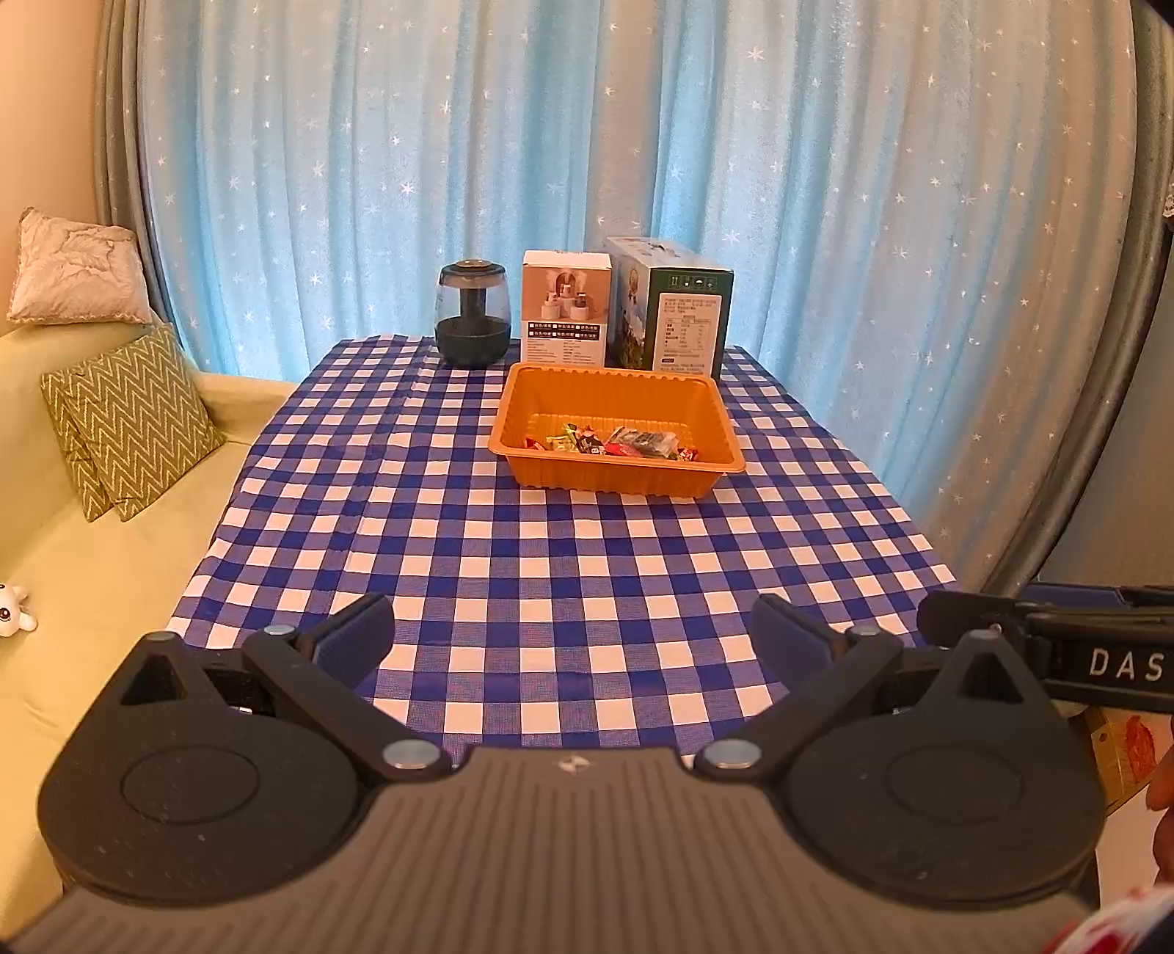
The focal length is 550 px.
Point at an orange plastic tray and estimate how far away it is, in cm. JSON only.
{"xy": [540, 398], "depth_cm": 74.3}
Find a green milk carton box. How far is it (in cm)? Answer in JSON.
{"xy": [670, 296], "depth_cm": 73.3}
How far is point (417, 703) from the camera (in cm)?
37.9
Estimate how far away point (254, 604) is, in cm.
43.7
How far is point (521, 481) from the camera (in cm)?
61.5
